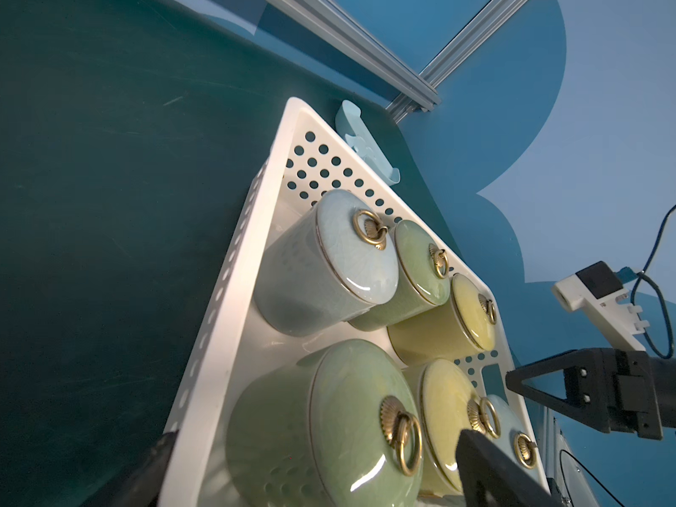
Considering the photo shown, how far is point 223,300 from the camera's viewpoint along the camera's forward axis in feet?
0.363

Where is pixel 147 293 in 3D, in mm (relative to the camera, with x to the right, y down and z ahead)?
(-113, 22, 163)

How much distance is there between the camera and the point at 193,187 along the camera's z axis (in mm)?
216

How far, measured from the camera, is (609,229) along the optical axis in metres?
0.536

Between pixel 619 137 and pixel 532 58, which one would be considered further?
pixel 532 58

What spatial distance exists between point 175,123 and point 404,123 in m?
0.611

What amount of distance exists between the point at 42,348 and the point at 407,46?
2.108 feet

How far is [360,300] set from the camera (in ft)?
0.541

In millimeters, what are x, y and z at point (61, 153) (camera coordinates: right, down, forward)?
(-158, -53, 160)

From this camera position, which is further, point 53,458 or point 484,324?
point 484,324

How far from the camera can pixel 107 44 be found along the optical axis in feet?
0.712

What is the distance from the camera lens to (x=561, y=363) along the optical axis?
10.75 inches

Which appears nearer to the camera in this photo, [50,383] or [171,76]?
[50,383]

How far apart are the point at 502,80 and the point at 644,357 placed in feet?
1.792

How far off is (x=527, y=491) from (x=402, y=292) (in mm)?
163

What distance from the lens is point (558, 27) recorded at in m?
0.555

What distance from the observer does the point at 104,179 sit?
0.172 meters

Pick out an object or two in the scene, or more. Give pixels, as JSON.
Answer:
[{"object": "green canister", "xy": [321, 417]}]
